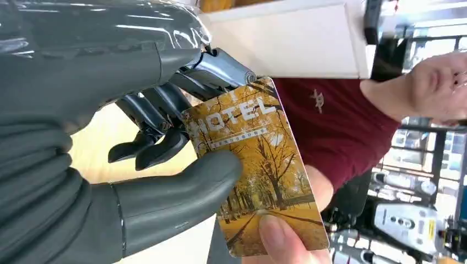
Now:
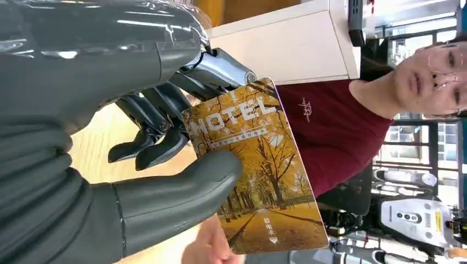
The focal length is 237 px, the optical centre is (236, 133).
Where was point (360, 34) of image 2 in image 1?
[375, 33]
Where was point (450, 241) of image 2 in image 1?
[440, 250]
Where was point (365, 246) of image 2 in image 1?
[355, 245]
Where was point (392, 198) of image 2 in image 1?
[388, 201]
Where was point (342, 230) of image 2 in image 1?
[335, 227]
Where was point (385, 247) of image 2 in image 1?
[374, 248]
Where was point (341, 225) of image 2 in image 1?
[333, 222]
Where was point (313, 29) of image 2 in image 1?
[325, 23]
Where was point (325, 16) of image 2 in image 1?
[339, 9]
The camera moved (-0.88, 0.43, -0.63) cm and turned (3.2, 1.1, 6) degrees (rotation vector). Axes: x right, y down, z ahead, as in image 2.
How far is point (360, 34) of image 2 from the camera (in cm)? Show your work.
Same point in image 1: (375, 33)
Lens distortion: small
Corrected for the turn = (375, 33) rotated by (-3.2, -1.1, -6) degrees = (356, 36)
Disparity in x = 356 − 360 = -4 px, too small to triangulate
Estimated depth ≈ 24.4 cm
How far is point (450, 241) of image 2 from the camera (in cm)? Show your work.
Same point in image 1: (440, 250)
Lens distortion: small
Corrected for the turn = (440, 250) rotated by (-3.2, -1.1, -6) degrees = (449, 242)
Disparity in x = 449 − 450 = -1 px, too small to triangulate
Estimated depth ≈ 133.2 cm
